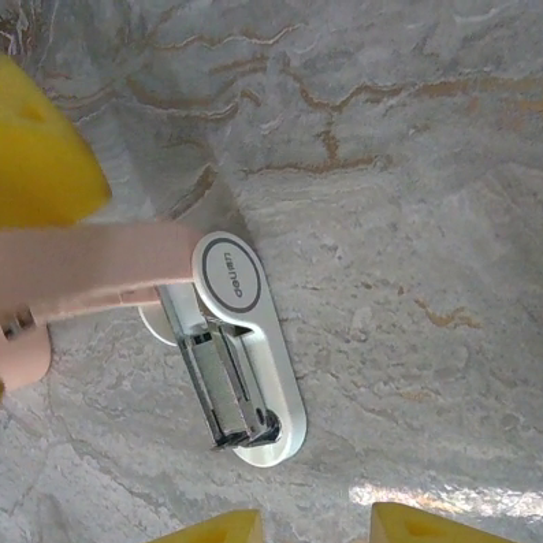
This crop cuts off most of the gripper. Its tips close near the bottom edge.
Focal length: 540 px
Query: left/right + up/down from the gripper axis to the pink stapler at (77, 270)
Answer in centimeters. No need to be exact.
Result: left by 5; up by 4
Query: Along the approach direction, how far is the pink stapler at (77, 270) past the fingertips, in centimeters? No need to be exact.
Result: 4
